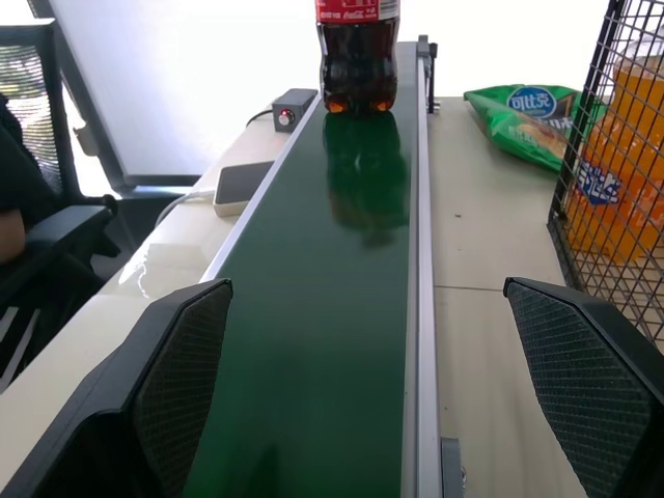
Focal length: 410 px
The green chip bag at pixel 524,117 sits 405 mm from the camera.
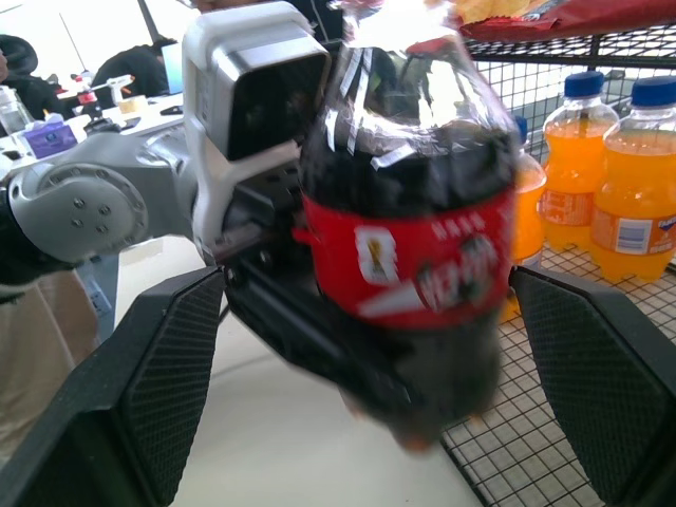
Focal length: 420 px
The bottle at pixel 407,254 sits 99 mm from the camera.
